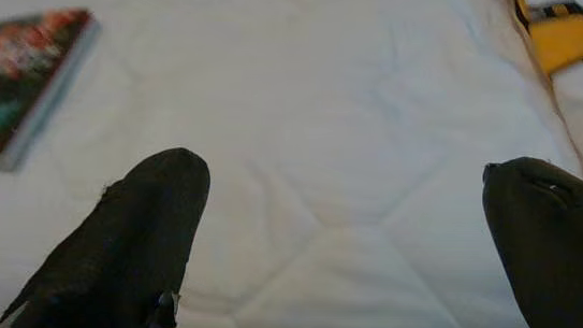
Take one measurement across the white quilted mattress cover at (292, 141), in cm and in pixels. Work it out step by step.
Real size ≈ 40.7 cm
Edge pixels: (35, 141), (566, 141)
Size in pixels = 566 - 35 = 531 px
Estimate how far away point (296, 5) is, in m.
0.462
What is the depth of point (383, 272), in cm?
27.6
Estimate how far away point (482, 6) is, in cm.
42.6
